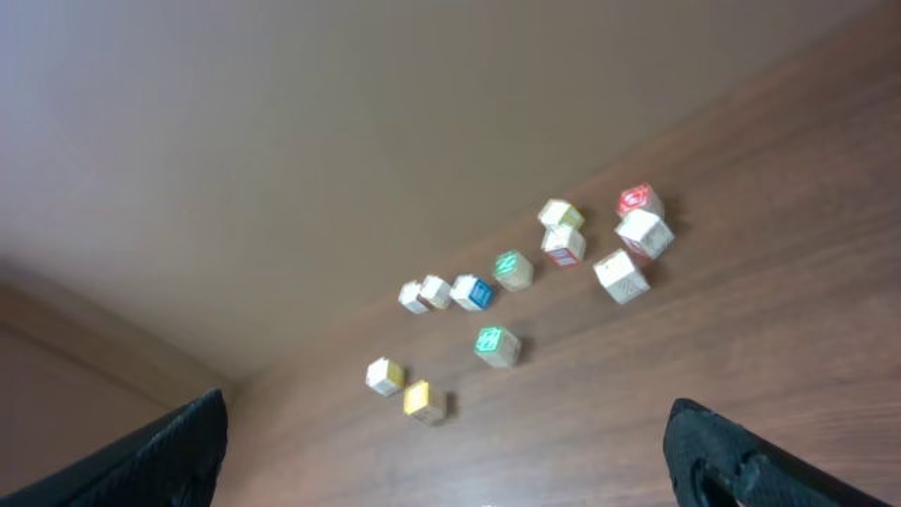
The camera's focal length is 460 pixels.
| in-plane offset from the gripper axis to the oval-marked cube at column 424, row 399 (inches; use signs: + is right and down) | (-1, 11) |
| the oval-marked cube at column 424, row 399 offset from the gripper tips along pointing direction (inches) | 12 |
